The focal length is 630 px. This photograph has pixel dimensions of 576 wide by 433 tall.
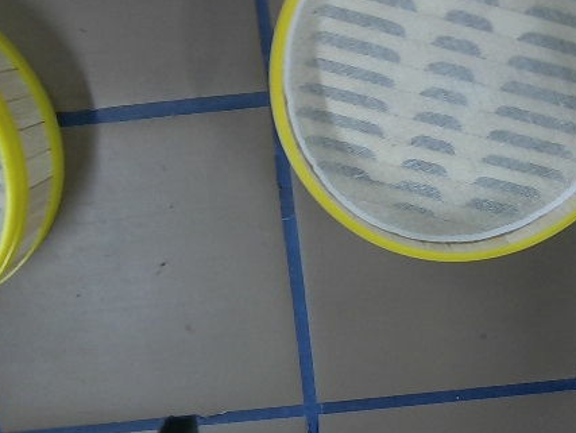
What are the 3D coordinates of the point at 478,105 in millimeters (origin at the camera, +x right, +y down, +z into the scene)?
(121, -71, 391)

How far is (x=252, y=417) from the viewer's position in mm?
492

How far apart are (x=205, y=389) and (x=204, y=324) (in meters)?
0.05

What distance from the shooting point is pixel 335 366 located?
475mm

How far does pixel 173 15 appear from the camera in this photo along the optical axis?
40.8 cm

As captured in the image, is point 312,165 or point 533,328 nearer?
point 312,165

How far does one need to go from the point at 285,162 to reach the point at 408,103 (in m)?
0.10

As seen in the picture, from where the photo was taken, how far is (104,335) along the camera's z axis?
1.570 feet

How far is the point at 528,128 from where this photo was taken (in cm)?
39.2

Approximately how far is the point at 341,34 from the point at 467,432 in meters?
0.32

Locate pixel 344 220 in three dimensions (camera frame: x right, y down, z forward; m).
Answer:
(0.036, 0.003, 0.400)

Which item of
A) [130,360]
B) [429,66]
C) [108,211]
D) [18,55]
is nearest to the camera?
[429,66]

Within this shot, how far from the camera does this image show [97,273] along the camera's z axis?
46.4 cm

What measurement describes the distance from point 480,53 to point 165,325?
293mm

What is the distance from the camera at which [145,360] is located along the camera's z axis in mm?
483

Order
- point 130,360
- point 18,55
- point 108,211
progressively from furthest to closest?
point 130,360, point 108,211, point 18,55

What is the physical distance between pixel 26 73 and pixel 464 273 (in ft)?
1.07

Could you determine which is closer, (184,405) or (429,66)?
(429,66)

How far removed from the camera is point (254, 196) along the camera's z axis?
17.37 inches

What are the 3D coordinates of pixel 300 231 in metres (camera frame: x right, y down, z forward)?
(0.009, 0.011, 0.447)

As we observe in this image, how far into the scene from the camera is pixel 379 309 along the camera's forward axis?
460 mm

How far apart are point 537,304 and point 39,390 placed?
14.95 inches
